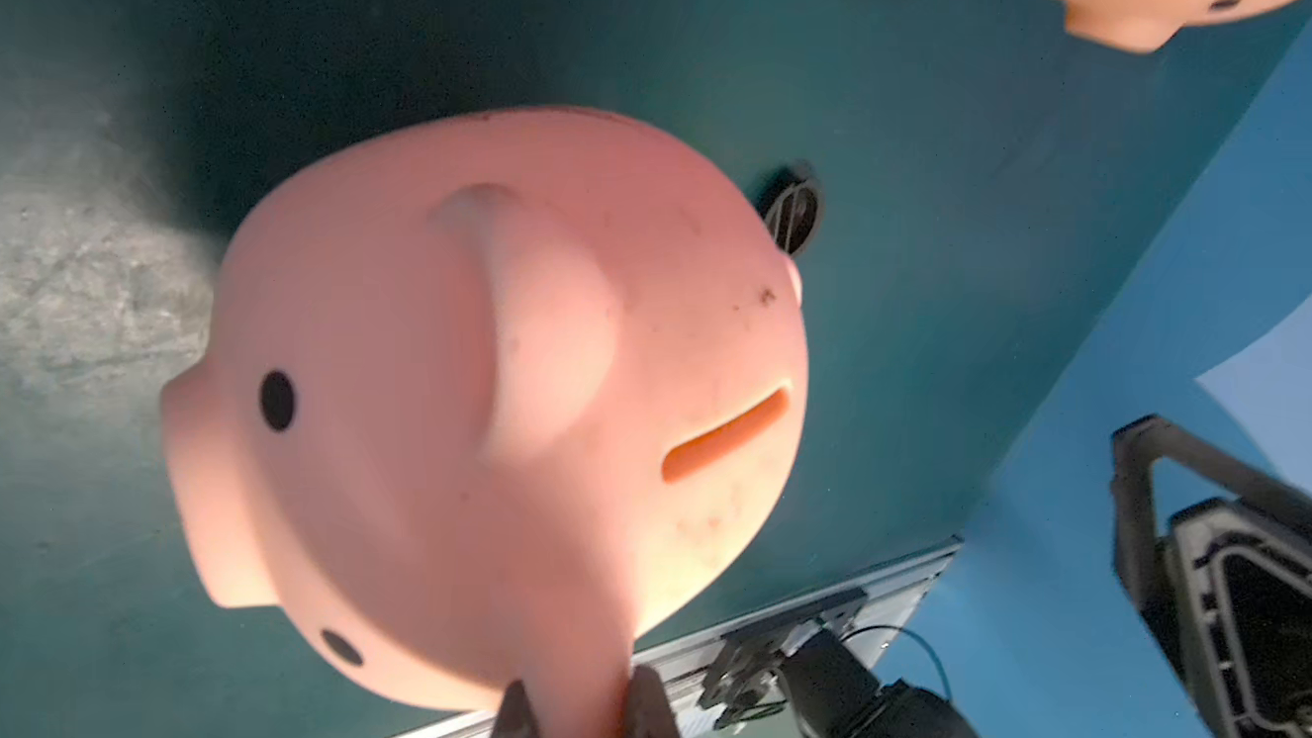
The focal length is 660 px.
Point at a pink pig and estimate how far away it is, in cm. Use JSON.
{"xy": [482, 422], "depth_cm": 8.4}
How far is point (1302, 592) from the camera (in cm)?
19.9
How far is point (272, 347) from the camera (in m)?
0.095
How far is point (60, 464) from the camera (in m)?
0.162
